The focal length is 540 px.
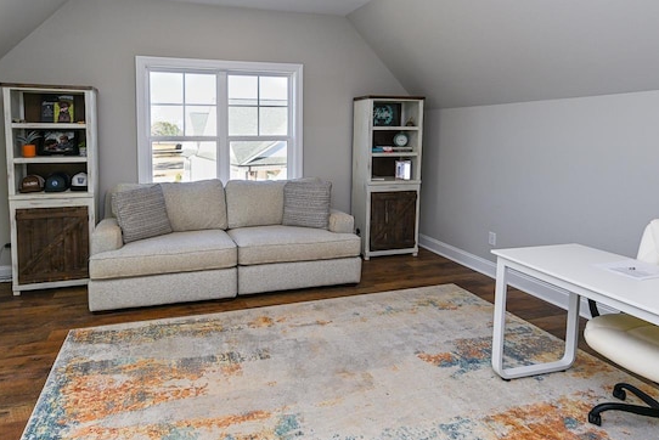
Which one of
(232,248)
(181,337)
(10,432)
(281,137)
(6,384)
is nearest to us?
(10,432)

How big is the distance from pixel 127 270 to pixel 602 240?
3.40m

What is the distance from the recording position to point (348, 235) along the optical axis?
466 centimetres

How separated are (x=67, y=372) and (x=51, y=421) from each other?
0.53m

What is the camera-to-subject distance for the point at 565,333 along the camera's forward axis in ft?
10.7

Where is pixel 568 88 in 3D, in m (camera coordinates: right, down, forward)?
(1.74, -0.96, 3.93)

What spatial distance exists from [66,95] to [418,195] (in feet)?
11.2

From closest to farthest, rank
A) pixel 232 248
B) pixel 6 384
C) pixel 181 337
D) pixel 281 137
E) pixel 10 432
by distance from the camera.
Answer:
pixel 10 432, pixel 6 384, pixel 181 337, pixel 232 248, pixel 281 137

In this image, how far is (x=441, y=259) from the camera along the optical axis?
218 inches

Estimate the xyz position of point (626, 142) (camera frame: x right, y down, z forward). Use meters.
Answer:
(1.98, -0.51, 3.56)

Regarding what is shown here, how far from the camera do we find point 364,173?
5.50 meters

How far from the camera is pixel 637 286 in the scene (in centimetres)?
219

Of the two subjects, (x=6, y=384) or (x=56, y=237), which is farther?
(x=56, y=237)

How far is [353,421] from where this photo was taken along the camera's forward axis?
96.5 inches

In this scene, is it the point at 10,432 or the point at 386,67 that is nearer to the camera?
the point at 10,432

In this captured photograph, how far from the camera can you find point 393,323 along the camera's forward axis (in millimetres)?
3683

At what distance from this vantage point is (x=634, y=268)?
2.46 meters

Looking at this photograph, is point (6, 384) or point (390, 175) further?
point (390, 175)

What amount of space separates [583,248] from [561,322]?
1050 millimetres

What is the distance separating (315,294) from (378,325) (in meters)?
0.86

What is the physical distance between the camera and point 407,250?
18.7ft

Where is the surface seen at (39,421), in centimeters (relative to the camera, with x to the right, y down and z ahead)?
(-131, 91, 243)

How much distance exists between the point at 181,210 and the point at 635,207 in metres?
3.51
